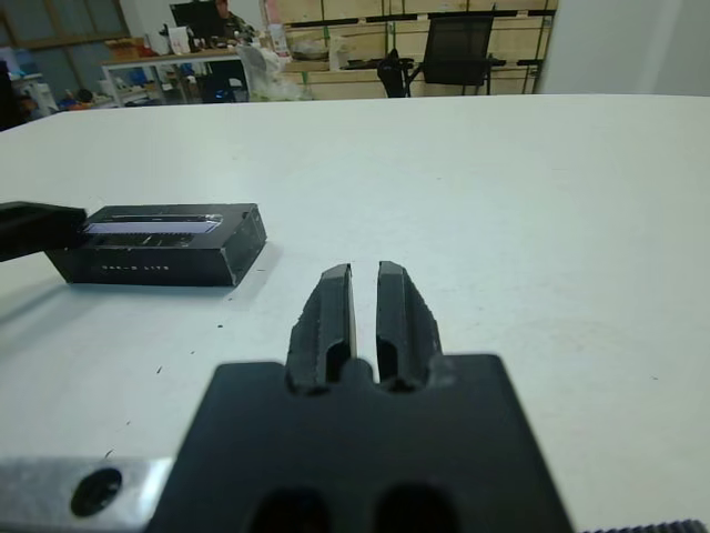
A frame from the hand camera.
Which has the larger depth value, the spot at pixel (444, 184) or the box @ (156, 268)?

The spot at pixel (444, 184) is more distant.

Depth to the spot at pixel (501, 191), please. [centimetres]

Approximately 27.0 centimetres.

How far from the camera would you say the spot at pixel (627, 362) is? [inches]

About 5.2 inches.

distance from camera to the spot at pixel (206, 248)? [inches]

Maybe 6.8 inches.

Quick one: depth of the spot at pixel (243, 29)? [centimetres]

It's about 289.0 centimetres away.

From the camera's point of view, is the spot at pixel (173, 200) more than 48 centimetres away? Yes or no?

no

